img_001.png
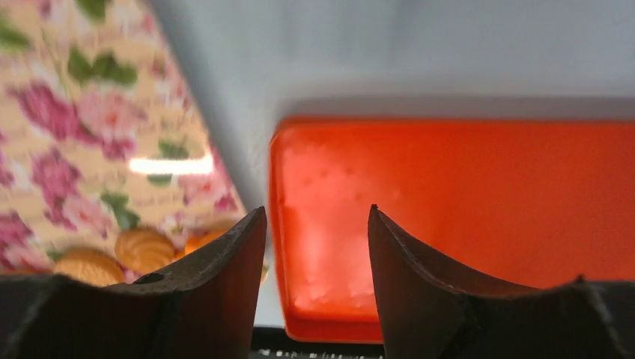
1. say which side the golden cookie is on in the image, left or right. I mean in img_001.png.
left
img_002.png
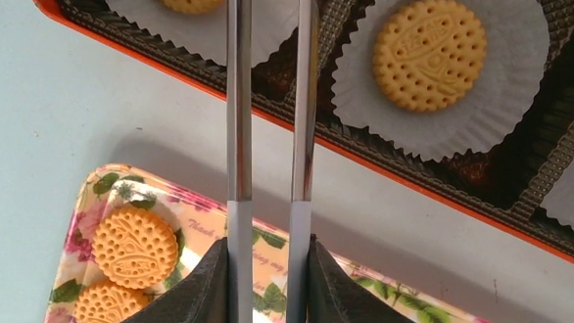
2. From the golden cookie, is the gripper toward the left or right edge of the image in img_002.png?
left
